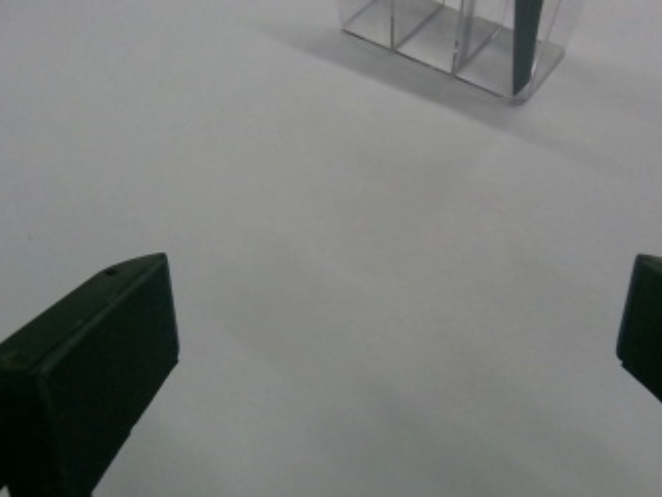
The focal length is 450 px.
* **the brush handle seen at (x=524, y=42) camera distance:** 0.21 m.
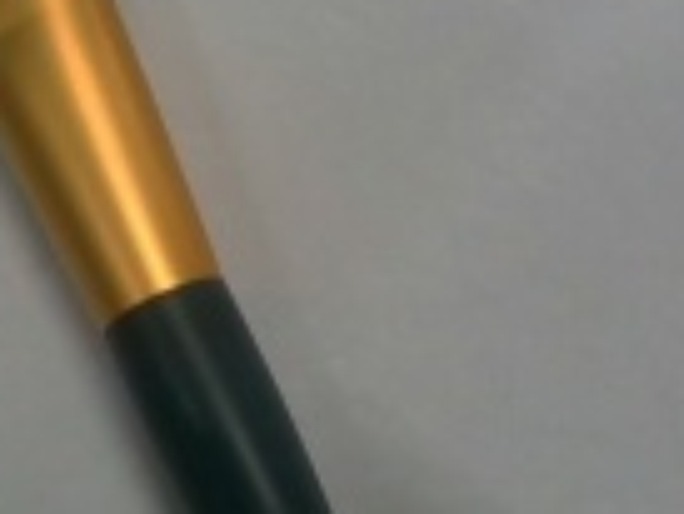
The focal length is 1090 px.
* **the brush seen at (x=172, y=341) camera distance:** 0.13 m.
